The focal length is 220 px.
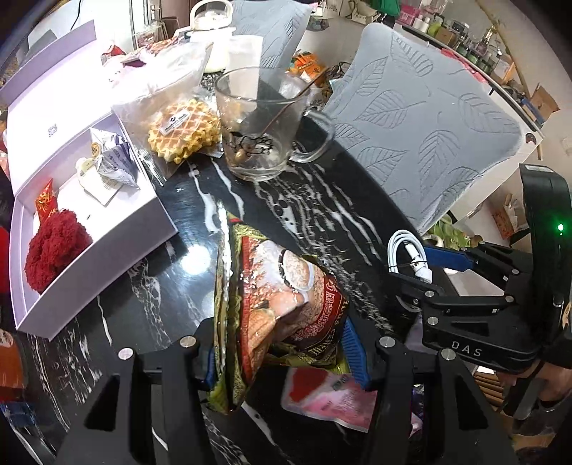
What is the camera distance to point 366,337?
81mm

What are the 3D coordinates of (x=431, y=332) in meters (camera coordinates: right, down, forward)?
(0.085, 0.052, 0.099)

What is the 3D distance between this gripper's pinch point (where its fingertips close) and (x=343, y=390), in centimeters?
10.3

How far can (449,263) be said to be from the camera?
0.530 ft

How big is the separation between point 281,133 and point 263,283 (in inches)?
6.01

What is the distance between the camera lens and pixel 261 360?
0.072 metres

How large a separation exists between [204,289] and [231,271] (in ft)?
0.403

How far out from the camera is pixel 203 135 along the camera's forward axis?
22.1 centimetres

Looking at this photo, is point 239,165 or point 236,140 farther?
point 239,165

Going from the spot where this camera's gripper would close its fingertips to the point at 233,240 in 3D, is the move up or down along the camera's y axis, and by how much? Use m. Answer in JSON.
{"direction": "up", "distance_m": 0.035}

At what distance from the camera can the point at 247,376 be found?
2.62 inches

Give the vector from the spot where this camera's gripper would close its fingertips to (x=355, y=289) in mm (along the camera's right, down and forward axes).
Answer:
(69, 11, 71)

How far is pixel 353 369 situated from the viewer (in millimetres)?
78

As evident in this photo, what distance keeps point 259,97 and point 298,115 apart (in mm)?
68

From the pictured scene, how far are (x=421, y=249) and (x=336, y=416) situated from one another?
6.77 inches

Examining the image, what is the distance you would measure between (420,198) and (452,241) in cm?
110.9

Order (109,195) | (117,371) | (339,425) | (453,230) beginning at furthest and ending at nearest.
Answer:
1. (453,230)
2. (109,195)
3. (339,425)
4. (117,371)

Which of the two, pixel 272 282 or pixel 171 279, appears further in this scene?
pixel 171 279

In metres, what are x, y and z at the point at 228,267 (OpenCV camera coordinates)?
(-0.020, 0.009, 0.076)

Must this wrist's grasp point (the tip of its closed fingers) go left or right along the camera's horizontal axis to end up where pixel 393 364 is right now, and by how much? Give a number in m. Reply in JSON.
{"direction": "right", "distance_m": 0.039}

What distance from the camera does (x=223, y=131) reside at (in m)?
0.184

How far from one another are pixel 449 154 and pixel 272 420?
0.508 meters

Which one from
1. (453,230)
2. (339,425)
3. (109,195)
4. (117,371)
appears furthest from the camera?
(453,230)

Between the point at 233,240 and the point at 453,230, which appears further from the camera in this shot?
the point at 453,230

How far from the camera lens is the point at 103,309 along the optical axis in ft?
0.508

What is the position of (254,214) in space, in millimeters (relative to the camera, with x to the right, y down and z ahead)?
(-31, -28, 223)

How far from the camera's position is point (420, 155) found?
1.224 ft
